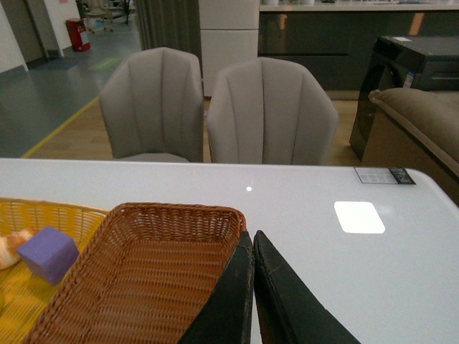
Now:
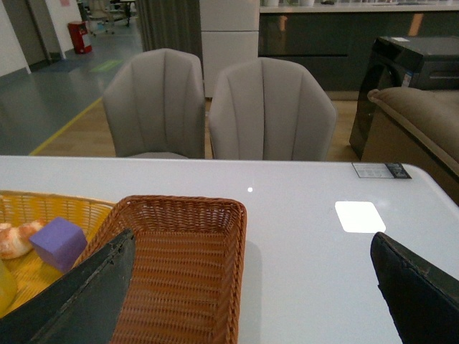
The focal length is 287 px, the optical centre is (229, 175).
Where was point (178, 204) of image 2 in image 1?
[175, 212]
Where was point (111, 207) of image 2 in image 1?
[104, 215]
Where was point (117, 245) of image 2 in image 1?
on the gripper
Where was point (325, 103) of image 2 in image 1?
[326, 104]
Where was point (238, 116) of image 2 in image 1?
[237, 117]
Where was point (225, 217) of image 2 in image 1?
[223, 226]
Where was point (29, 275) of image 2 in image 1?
[16, 288]
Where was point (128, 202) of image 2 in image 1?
[122, 210]
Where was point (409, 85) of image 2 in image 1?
[411, 86]
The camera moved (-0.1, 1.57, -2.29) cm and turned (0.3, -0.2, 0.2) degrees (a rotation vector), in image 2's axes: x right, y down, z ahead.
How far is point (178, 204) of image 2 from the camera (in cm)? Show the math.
Match in image 1: (175, 212)
Lens distortion: small
With the camera's turn undone = (175, 212) rotated by (-0.3, 0.2, -0.2) degrees = (176, 214)
Disparity in y = 214 − 204 = 10 px
Pixels from centre = 214 − 175 = 39 px
Depth = (focal length × move down − pixels from centre × move ahead) ÷ disparity = (287 × 1.57 − 39 × (-2.29)) ÷ 10 = (450.59 − (-89.31)) ÷ 10 = 539.9 ÷ 10 = 54.0 cm
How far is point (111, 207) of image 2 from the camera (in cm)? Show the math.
Match in image 1: (104, 215)
Lens distortion: small
With the camera's turn undone = (104, 215) rotated by (-0.3, 0.2, -0.2) degrees = (105, 217)
Disparity in y = 217 − 207 = 10 px
Pixels from centre = 217 − 175 = 42 px
Depth = (focal length × move down − pixels from centre × move ahead) ÷ disparity = (287 × 1.57 − 42 × (-2.29)) ÷ 10 = (450.59 − (-96.18)) ÷ 10 = 546.77 ÷ 10 = 54.7 cm
